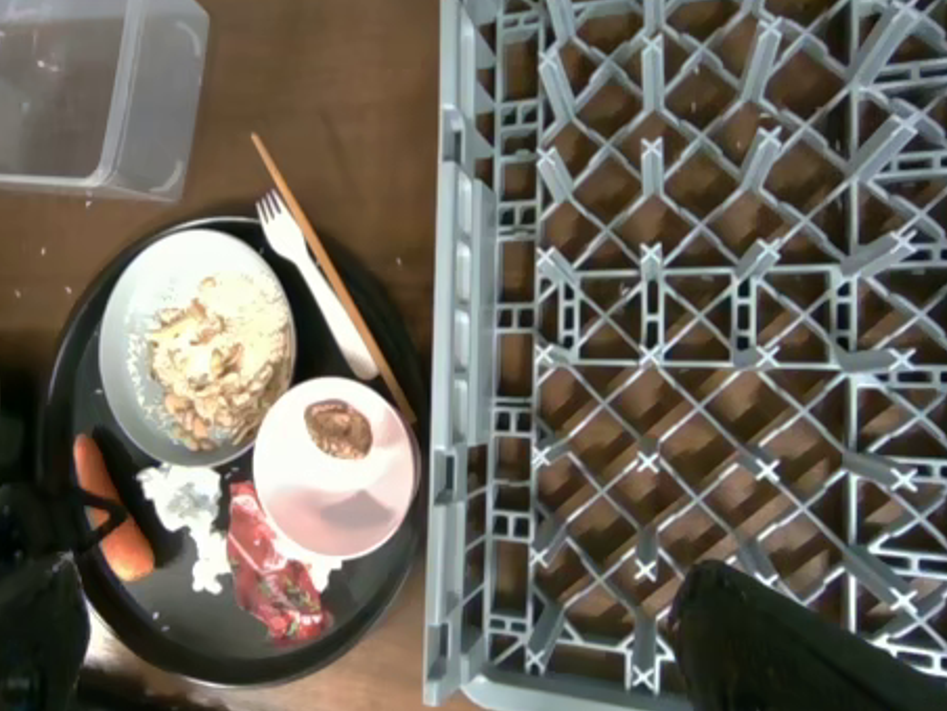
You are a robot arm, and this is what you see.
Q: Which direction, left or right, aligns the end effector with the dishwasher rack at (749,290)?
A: right
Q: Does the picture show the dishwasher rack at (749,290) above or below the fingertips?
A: above
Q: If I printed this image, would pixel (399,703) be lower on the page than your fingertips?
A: yes
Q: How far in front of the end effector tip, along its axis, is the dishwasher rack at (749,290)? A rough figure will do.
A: 12 in
